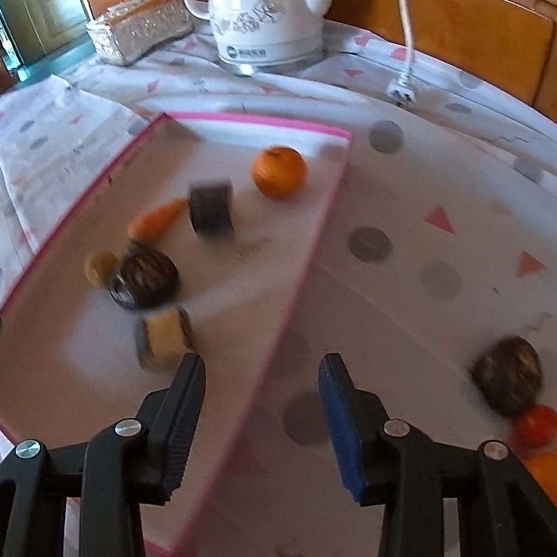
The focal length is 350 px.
For someone opposite the camera, to bring the dark brown cylindrical chunk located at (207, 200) closer to the dark wrinkled fruit located at (507, 375), should I say move it to your left or right?
(A) right (B) left
Answer:
B
A robot must reject the incorrect claim about distance to the camera. Which does it reject: the red tomato located at (538, 424) is nearer or the dark brown cylindrical chunk is nearer?
(A) the dark brown cylindrical chunk is nearer (B) the red tomato is nearer
Answer:
A
If sunlight bounced off a mirror at the dark brown cylindrical chunk and landed on the red tomato located at (538, 424), which way in the frame would the reflected light travel, left or right?
(A) right (B) left
Answer:
A
Reading this image like a line of Arabic text, which would you reach first, the dark wrinkled fruit located at (507, 375) or the orange located at (279, 167)?
(A) the dark wrinkled fruit (B) the orange
Answer:
A
Would moving the orange located at (279, 167) rightward in the camera view bring it horizontally closer to the red tomato located at (538, 424)?
(A) no (B) yes
Answer:
B
With fake shallow focus locked on the nearest part of the scene, which of the red tomato located at (538, 424) or the dark brown cylindrical chunk would look crisper?
(A) the dark brown cylindrical chunk (B) the red tomato
Answer:
B
